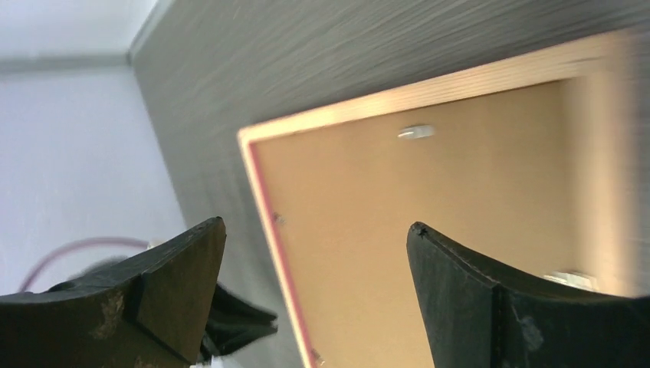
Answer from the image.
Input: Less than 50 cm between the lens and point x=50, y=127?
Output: No
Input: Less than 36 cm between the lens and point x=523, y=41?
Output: Yes
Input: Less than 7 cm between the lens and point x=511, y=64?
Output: No
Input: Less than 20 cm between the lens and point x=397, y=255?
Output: No
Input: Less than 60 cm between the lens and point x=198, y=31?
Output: Yes
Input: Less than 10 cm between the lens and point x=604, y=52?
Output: No
